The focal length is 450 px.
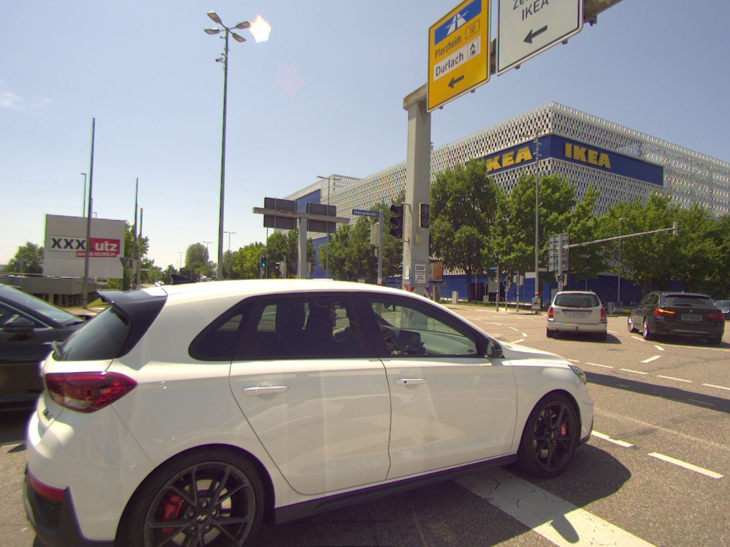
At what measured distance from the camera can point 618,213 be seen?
172ft

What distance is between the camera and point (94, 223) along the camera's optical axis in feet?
106

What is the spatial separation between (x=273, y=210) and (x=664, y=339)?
20.2m

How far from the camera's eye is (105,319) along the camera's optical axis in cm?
211

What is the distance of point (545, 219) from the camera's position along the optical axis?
49.8m

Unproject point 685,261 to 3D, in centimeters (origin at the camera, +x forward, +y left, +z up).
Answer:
(4844, -3374, 115)

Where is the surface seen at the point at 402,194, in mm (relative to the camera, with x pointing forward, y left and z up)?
(10779, -892, 1821)

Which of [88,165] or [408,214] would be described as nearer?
[408,214]

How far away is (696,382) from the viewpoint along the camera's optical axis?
7.03 metres

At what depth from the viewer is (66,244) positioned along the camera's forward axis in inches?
1239

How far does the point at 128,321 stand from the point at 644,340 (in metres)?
13.9

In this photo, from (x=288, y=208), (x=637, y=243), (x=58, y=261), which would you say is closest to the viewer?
(x=288, y=208)

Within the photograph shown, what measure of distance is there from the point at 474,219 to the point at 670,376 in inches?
2107

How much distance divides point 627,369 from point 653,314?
6.27m

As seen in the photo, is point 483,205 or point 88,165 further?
point 483,205

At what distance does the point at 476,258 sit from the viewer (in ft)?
196

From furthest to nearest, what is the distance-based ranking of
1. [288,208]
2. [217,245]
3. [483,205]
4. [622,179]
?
[622,179] → [483,205] → [288,208] → [217,245]

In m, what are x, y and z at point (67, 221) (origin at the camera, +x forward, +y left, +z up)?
(31.55, 21.27, 3.60)

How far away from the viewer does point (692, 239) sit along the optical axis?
51337 mm

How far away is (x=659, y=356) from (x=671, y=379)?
113 inches

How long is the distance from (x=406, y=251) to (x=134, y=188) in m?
40.7

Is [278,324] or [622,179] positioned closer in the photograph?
[278,324]

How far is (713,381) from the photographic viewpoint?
7.19 metres
